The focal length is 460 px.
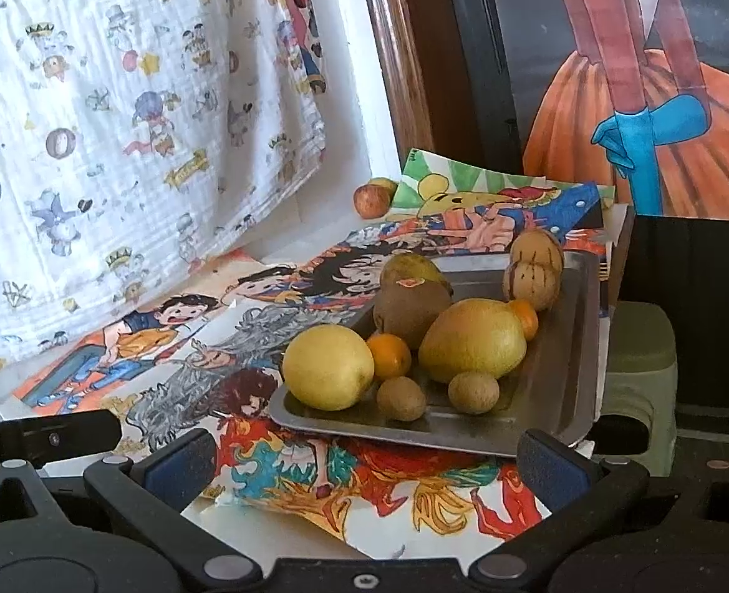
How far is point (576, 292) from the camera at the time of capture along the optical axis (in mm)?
378

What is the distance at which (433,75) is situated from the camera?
2.661ft

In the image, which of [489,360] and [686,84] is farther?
[686,84]

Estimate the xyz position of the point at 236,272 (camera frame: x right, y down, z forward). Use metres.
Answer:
(-0.177, -0.034, 0.631)

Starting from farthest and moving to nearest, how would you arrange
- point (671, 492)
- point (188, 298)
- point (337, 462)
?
point (188, 298) → point (337, 462) → point (671, 492)

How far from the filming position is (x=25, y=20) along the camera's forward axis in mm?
343

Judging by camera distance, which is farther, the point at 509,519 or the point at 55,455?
the point at 509,519

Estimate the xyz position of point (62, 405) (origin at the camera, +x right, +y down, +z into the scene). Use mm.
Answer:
(-285, 99, 364)

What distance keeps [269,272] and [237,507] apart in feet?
1.40

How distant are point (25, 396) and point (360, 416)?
0.37m

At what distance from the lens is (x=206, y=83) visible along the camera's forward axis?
542mm

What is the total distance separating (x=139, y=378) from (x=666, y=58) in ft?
3.27

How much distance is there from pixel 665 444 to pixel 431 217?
0.63 metres

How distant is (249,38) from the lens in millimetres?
615

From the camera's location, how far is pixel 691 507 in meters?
0.06

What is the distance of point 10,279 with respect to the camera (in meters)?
0.38

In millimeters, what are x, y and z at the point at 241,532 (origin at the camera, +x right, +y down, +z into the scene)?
(-64, 121, 213)

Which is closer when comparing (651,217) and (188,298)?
(188,298)

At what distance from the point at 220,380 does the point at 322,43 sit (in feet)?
2.19

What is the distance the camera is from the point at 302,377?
28.6 centimetres

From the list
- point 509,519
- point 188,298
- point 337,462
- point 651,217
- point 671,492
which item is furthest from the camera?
point 651,217

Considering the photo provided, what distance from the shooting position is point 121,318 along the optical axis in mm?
513

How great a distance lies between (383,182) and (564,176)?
15.67 inches
